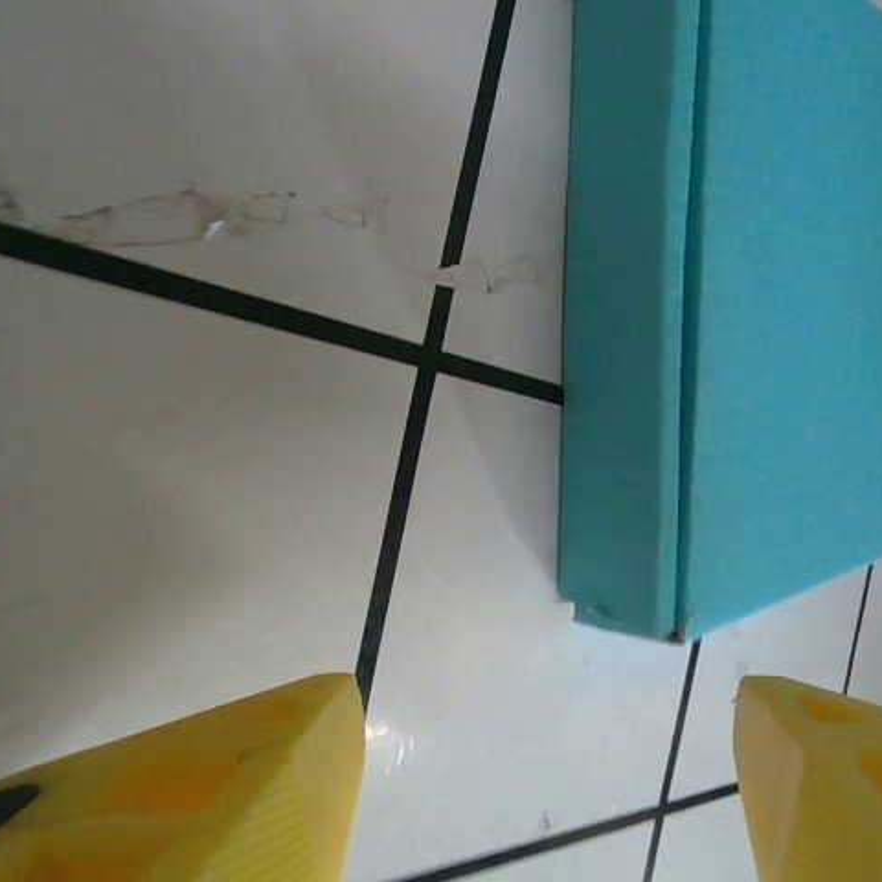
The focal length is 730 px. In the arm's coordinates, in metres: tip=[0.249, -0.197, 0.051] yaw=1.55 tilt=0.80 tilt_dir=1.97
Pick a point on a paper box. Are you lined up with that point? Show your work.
Paper box: pixel (849, 315)
Spot straight below the gripper: (367, 610)
Error right in the image ≈ 0.105 m
Error up in the image ≈ 0.052 m
Image right, in the arm's axes = (cos(yaw), sin(yaw)) = (cos(1.55), sin(1.55)) = (0.021, 1.000)
Image up, in the arm's axes = (-sin(yaw), cos(yaw)) = (-1.000, 0.021)
Move = error right × image right + error up × image up = 0.105 × (0.021, 1.000) + 0.052 × (-1.000, 0.021) = (-0.050, 0.106) m
Target = tip + move = (0.249, -0.197) + (-0.050, 0.106) = (0.199, -0.091) m
Distance to move = √((-0.050)² + 0.106²) = 0.117 m
Lined up (within 0.02 m)? 0.117 ≥ 0.02, so no
